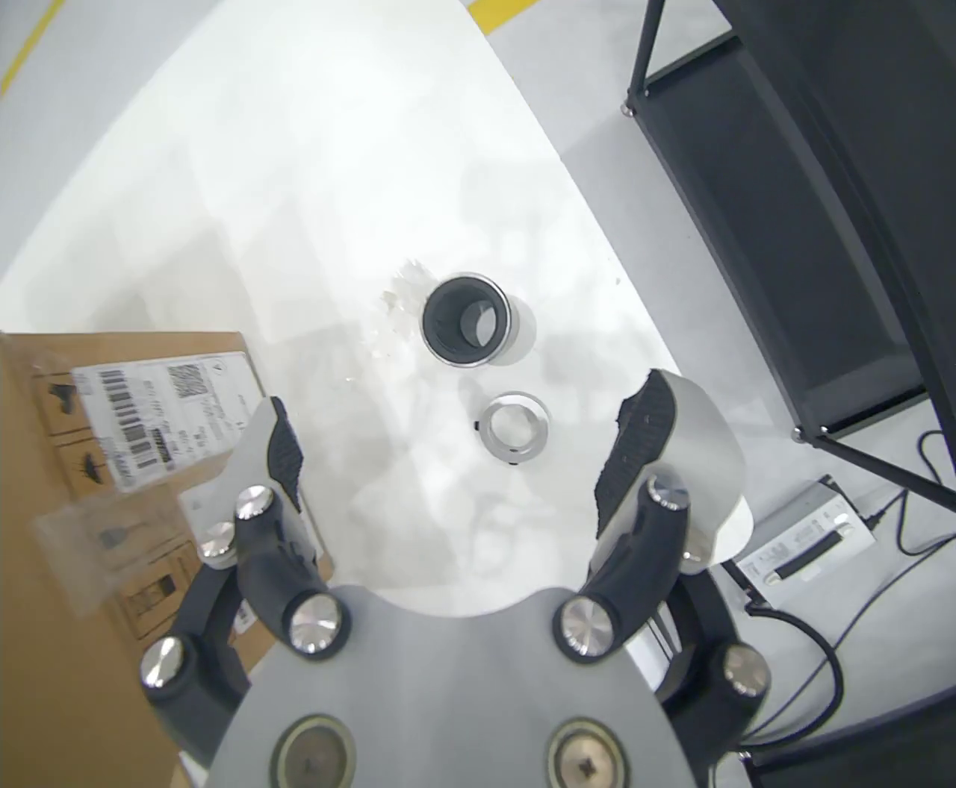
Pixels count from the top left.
object width the white paper label = 0.074 m
the white paper label estimated length = 0.121 m
